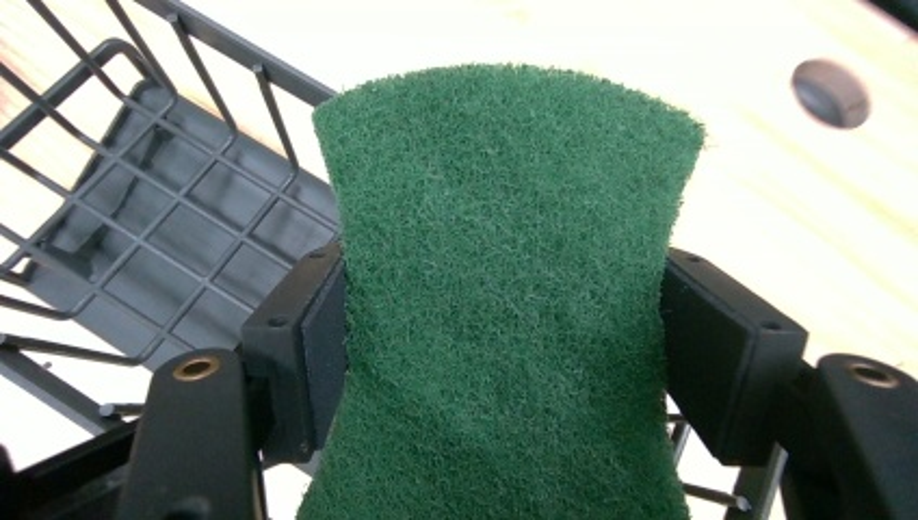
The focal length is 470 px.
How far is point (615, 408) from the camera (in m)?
0.079
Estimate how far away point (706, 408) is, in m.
0.076
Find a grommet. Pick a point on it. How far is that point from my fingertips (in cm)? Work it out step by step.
Where the fingertips would meet: pixel (495, 287), depth ≈ 11.2 cm
Grommet: pixel (830, 92), depth ≈ 29.7 cm
Forward = object depth - fingertip depth = 29.7 - 11.2 = 18.5 cm
Right of the fingertips ≈ 22.8 cm
Down from the fingertips ≈ -11.3 cm
Total distance = sqrt(forward^2 + right^2 + down^2) = sqrt(18.5^2 + 22.8^2 + (-11.3)^2) = 31.5 cm
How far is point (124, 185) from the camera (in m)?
0.175
